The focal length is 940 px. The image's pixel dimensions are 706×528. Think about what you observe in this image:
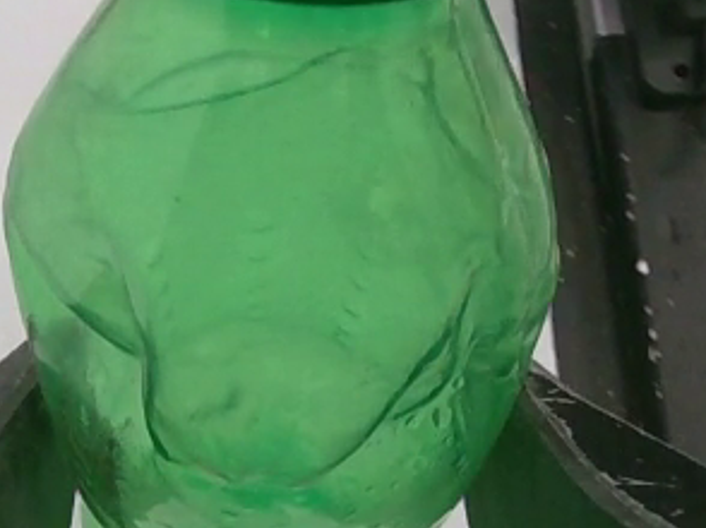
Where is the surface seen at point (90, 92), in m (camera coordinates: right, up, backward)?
(-0.024, 0.016, -0.085)

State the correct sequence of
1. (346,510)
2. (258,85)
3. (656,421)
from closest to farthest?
(258,85), (346,510), (656,421)

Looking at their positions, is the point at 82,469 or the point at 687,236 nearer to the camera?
the point at 82,469

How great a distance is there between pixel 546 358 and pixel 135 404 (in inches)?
10.19

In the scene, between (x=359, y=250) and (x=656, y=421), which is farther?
(x=656, y=421)

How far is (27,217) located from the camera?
0.093 meters

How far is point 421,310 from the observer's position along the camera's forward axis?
0.286 feet

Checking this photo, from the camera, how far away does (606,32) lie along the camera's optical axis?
0.380 meters

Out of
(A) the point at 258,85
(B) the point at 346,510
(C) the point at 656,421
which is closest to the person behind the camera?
(A) the point at 258,85

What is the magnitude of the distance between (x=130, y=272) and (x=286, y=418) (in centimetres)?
2.0

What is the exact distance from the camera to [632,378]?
1.097 ft

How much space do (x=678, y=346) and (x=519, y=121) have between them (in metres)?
0.261

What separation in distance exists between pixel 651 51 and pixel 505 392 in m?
0.295

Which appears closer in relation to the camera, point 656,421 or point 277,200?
point 277,200

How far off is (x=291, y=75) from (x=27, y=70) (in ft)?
1.101

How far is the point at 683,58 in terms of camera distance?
14.38 inches

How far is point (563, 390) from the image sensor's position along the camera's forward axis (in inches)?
4.70

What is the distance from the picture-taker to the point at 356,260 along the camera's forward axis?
0.083m

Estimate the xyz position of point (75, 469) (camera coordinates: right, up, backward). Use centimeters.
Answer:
(-3.4, -2.5, -11.3)

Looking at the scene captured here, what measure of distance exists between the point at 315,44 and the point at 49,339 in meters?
0.045

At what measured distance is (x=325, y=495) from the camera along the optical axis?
9.5cm

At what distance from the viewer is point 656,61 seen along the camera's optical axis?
365mm

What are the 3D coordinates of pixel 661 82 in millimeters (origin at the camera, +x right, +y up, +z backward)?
(116, 69, -361)
